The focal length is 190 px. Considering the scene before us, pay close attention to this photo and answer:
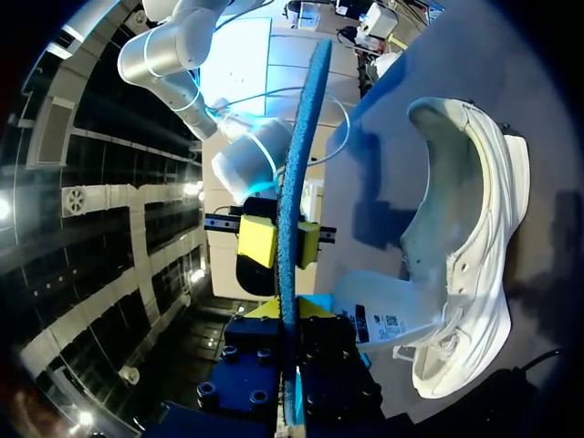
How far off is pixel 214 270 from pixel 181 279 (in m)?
4.447

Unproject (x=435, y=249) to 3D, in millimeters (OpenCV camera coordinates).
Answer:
(119, 21, 124)

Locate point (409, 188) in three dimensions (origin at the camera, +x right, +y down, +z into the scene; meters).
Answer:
(0.198, -0.059, 0.275)

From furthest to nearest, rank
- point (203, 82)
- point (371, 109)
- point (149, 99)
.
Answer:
point (149, 99), point (203, 82), point (371, 109)

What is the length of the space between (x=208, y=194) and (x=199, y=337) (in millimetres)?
5815

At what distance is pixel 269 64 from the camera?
172.3 centimetres

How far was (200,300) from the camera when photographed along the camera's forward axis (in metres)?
6.687

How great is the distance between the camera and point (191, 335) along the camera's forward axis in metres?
5.254

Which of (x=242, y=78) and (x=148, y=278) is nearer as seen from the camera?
(x=242, y=78)

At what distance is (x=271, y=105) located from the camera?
177.0 cm

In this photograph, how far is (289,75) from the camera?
1.782 metres

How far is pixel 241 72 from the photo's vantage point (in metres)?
1.319

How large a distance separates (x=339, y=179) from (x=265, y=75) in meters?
1.423

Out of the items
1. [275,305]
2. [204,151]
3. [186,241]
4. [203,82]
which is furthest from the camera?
[186,241]

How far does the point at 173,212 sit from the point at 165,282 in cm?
223.9

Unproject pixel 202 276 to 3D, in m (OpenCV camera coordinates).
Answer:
(-3.460, 2.090, 6.804)

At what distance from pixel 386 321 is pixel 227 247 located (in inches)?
96.99

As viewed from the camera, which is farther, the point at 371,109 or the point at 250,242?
the point at 371,109

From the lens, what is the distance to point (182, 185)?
5697mm

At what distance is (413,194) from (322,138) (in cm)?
189.1

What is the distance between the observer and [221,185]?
6.852 feet

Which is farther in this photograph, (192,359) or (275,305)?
(192,359)

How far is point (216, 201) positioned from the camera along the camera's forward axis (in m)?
2.159
